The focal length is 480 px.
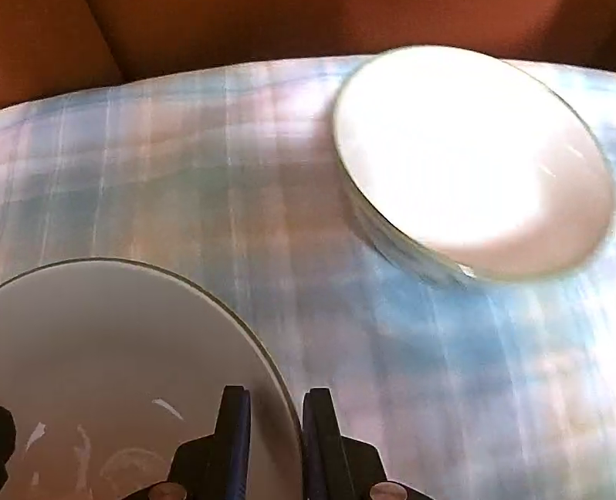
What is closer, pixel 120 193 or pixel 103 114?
pixel 120 193

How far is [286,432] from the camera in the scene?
4.08 inches

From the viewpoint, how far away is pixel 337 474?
8.2cm

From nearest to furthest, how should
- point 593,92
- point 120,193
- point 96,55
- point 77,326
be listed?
point 77,326
point 120,193
point 96,55
point 593,92

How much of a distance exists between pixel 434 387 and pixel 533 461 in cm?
5.9

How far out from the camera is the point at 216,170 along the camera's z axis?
0.817 feet

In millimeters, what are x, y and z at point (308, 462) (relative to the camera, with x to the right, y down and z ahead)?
(1, 46, 96)

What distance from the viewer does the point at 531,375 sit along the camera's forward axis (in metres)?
0.202

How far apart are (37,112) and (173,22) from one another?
10.5 centimetres

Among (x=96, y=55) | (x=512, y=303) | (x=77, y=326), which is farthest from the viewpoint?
(x=96, y=55)

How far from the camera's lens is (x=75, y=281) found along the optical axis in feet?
0.417

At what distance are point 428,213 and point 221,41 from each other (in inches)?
6.75

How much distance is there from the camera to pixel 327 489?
7.8 cm

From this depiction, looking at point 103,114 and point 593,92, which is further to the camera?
point 593,92

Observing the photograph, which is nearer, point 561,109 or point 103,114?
point 561,109

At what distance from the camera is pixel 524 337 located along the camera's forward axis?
0.211 meters

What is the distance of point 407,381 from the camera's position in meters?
0.199

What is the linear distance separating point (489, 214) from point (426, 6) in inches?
5.97

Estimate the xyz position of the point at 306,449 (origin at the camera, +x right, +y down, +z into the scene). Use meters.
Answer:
(0.000, 0.045, 0.101)

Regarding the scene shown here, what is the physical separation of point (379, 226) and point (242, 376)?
0.076 m

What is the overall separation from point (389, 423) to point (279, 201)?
12.1 cm

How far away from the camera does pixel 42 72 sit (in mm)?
259

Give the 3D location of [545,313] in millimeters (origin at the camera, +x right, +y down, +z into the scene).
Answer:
(120, 30, 218)
